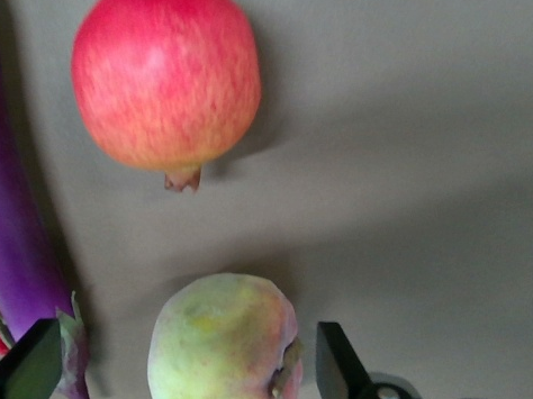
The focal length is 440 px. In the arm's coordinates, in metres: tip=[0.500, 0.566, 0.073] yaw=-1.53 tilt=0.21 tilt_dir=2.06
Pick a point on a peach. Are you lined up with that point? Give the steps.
Peach: pixel (224, 357)
Spot straight below the gripper: (206, 300)
Gap right in the picture ≈ 0.010 m
Gap up in the picture ≈ -0.017 m
Picture right, in the arm's axes = (cos(yaw), sin(yaw)) = (cos(-1.53), sin(-1.53)) = (0.041, -0.999)
Picture up, in the arm's axes = (-sin(yaw), cos(yaw)) = (0.999, 0.041)
Move = gap right × picture right + gap up × picture up = 0.010 × (0.041, -0.999) + (-0.017) × (0.999, 0.041) = (-0.017, -0.011) m
Target = tip + move = (0.500, 0.566) + (-0.017, -0.011) = (0.483, 0.555) m
Distance to move = √((-0.017)² + (-0.011)²) = 0.02025 m
Lined up (within 0.02 m)? 0.02025 ≥ 0.02, so no
